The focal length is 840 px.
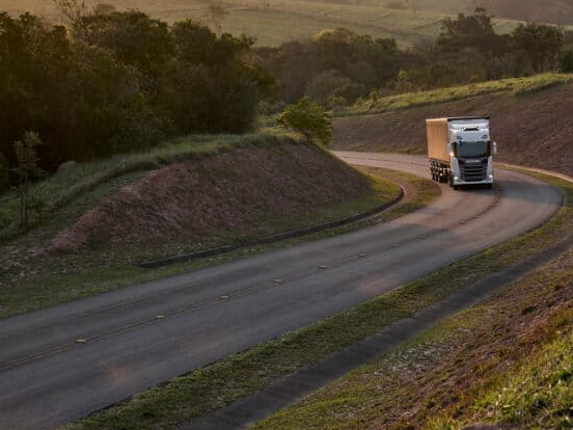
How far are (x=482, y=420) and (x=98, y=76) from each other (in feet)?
115

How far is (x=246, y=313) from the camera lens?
21.0 metres

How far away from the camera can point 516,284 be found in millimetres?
22952

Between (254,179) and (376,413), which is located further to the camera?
(254,179)

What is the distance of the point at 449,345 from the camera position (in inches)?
696

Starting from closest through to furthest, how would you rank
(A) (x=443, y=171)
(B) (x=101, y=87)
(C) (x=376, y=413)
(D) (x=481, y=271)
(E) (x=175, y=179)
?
(C) (x=376, y=413)
(D) (x=481, y=271)
(E) (x=175, y=179)
(B) (x=101, y=87)
(A) (x=443, y=171)

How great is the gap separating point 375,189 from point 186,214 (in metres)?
15.4

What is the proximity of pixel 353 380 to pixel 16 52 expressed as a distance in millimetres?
30129

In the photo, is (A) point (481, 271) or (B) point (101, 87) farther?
(B) point (101, 87)

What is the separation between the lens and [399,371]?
16.5 meters

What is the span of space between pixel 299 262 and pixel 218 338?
29.5ft

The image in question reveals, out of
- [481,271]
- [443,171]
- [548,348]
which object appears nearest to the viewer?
[548,348]

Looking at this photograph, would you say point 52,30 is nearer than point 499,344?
No

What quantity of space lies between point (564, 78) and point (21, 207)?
46.9 m

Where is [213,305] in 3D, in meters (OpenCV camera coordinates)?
(-1.86, 2.32, 21.89)

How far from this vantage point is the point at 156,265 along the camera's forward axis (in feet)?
92.4

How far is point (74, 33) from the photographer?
154 ft

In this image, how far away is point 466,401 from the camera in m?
10.9

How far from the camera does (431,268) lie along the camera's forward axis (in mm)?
25289

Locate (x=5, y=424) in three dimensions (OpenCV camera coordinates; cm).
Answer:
(-456, 340, 1433)

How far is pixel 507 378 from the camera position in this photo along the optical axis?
432 inches

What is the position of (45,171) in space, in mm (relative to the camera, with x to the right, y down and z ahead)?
(-10710, -1955, 38291)

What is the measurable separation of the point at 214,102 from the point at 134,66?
15.2 feet
